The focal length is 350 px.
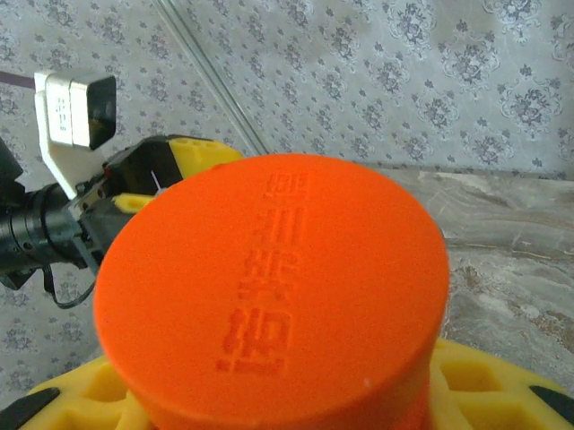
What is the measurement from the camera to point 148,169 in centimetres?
28.3

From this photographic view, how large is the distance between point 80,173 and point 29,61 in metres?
0.543

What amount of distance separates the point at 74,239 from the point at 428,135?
49.6 centimetres

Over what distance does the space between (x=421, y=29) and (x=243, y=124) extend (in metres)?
0.513

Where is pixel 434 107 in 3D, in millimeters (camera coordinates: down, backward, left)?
(-154, -497, -209)

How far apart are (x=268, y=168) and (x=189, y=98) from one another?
0.790 metres

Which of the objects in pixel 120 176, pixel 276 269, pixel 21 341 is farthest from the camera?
pixel 21 341

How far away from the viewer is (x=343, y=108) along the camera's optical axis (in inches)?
24.55

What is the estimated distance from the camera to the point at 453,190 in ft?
1.685

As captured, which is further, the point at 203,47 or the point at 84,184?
the point at 203,47

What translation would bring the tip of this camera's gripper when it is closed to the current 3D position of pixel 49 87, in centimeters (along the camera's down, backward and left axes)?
(-10.5, -9.5, 13.1)

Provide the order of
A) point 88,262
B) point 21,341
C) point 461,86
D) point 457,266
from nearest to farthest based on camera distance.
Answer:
point 88,262 → point 457,266 → point 461,86 → point 21,341

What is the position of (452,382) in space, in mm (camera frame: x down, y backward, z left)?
(31, -64, -30)

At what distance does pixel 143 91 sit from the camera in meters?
0.724

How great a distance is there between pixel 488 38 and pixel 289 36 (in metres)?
0.313

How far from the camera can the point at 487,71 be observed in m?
0.413

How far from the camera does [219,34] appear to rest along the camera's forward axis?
701 millimetres

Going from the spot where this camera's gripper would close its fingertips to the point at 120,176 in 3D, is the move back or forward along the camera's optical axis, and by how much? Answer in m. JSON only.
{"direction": "forward", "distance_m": 0.155}

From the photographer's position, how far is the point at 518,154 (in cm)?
46.2

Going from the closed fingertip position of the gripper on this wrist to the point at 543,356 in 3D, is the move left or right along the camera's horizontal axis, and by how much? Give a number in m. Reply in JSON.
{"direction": "right", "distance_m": 0.228}

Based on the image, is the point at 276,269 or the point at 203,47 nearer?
the point at 276,269

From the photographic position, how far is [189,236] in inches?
2.29

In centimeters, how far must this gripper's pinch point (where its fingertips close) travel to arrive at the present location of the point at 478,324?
33.8

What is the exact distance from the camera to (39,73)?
0.190 metres

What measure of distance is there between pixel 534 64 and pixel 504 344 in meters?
0.298

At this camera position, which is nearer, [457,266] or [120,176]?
[120,176]

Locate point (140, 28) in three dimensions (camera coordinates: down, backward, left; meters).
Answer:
(-0.377, -0.699, 0.298)
